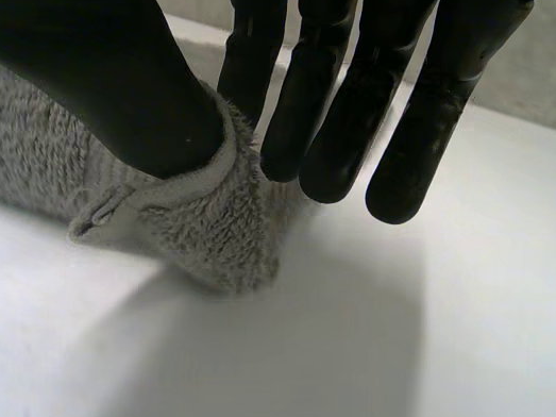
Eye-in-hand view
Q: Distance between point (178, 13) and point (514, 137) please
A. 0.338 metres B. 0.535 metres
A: B.
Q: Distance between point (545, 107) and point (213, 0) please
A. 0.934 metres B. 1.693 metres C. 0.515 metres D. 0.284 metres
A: C.
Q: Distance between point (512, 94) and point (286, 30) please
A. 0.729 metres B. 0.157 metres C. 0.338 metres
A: C.
